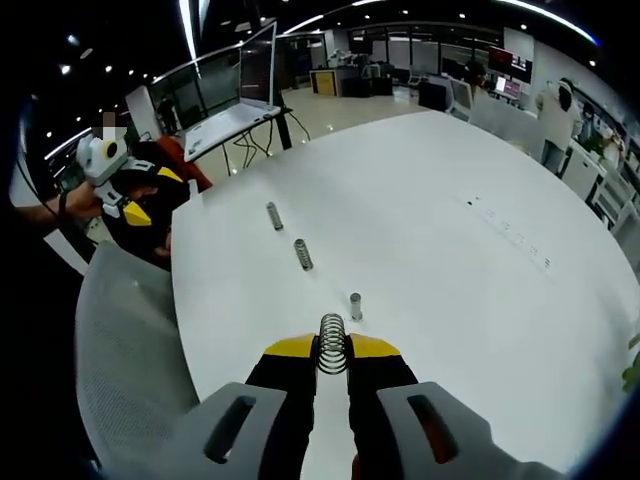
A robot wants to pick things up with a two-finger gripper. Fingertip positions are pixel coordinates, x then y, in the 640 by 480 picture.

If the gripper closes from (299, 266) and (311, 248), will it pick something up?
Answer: Yes

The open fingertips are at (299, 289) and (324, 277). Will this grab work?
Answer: No

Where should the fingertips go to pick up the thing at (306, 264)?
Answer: [[297, 265], [310, 248]]

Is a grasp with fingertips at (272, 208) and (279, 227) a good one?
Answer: Yes

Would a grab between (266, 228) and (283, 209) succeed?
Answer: Yes

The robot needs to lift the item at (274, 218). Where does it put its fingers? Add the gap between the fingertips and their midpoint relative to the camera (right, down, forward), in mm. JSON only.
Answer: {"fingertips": [[266, 213], [285, 223]], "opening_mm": 52, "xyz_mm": [-91, -46, 352]}

